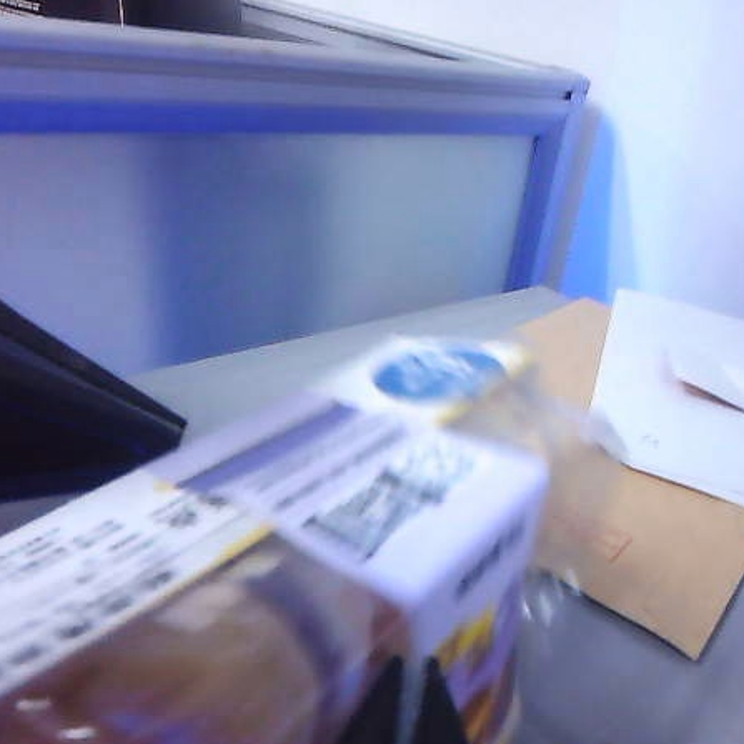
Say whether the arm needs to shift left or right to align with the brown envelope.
right
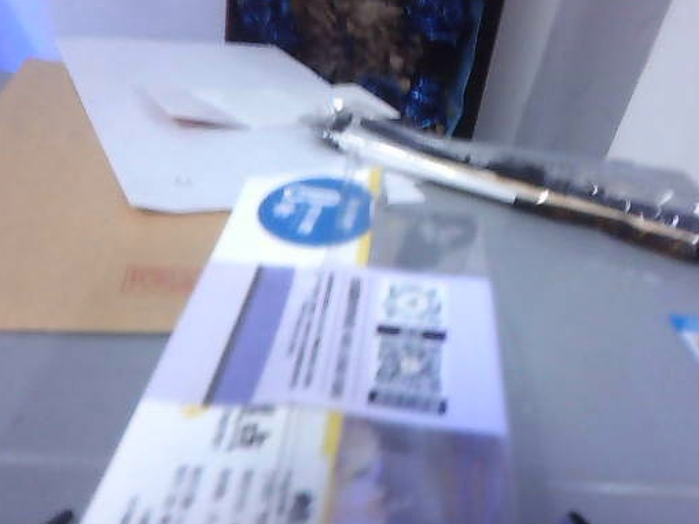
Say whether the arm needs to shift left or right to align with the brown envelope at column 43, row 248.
left
